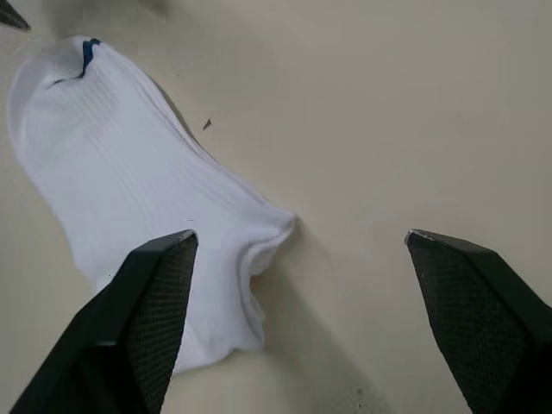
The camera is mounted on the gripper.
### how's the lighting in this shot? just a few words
soft and a bit dim

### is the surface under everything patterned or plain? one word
plain

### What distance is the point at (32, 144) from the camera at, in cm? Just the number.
21.2

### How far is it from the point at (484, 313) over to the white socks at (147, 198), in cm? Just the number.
15.7

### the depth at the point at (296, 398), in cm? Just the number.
13.3

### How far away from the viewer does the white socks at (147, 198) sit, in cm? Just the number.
17.7

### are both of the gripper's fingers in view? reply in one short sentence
yes, both fingers can be seen.

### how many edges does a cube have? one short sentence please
a cube has twelve edges.

